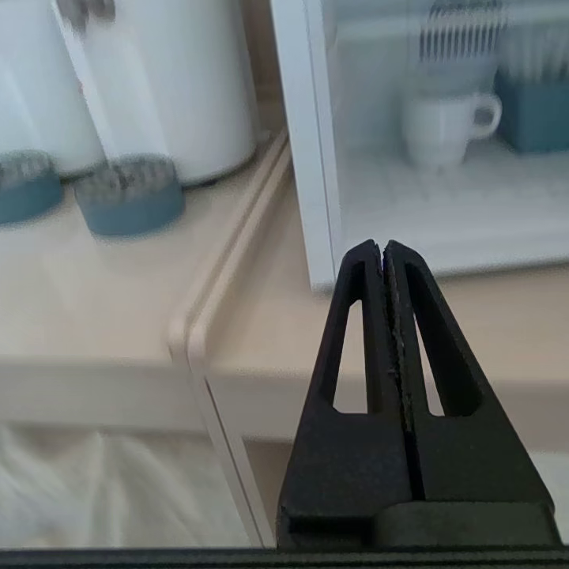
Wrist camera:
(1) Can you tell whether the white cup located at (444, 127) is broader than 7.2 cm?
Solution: yes
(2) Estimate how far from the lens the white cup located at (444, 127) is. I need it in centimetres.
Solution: 50.7 cm
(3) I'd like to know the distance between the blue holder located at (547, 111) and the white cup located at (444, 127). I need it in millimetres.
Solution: 109 mm
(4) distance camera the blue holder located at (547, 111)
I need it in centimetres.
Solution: 52.0 cm
